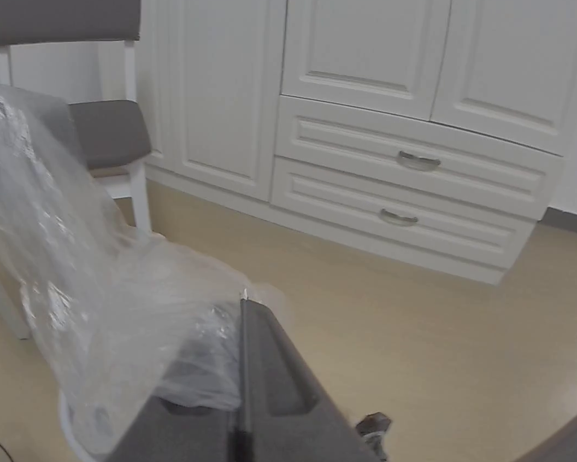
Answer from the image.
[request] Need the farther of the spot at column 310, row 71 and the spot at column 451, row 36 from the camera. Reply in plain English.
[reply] The spot at column 310, row 71 is more distant.
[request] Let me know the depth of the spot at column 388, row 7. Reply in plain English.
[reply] Close to 519 millimetres.
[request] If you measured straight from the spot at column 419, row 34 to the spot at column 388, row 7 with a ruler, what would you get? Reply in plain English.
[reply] Around 96 millimetres.
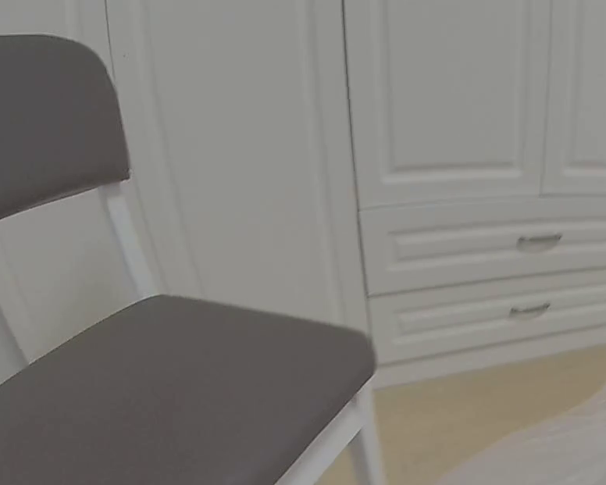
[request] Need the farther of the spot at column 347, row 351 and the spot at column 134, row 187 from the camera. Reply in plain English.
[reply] The spot at column 134, row 187 is more distant.
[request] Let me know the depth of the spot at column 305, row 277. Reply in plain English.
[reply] Close to 840 millimetres.
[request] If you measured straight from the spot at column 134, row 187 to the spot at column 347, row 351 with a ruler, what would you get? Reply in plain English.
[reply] Around 600 millimetres.
